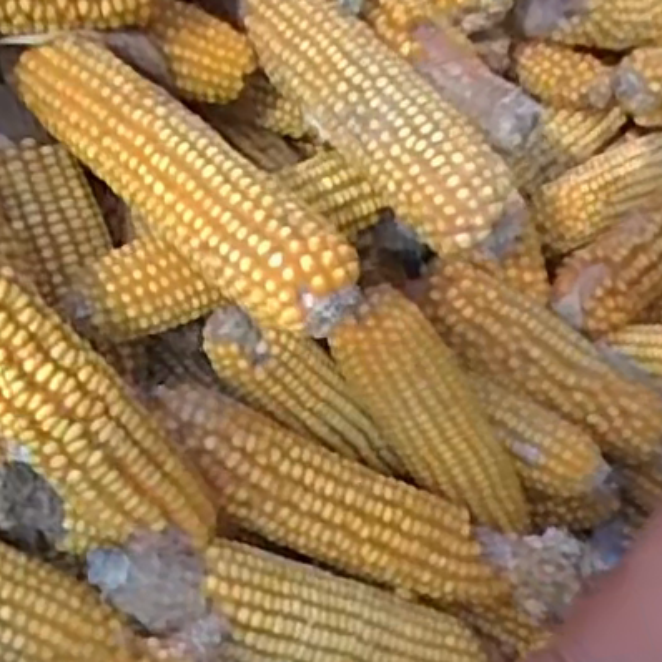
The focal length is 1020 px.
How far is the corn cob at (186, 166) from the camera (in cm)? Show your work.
Edge pixels: (27, 47), (346, 304)
True span ≈ 16.8 cm
Span in pixels = √((346 - 27)² + (304 - 47)²) = 410 px
Depth = focal length · true span / span in pixels = 1020 · 16.8 / 410 = 41.8 cm
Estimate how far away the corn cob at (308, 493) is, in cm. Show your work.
Edge pixels: (165, 423), (508, 586)
True span ≈ 17.2 cm
Span in pixels = √((508 - 165)² + (586 - 423)²) = 380 px
Depth = focal length · true span / span in pixels = 1020 · 17.2 / 380 = 46.2 cm
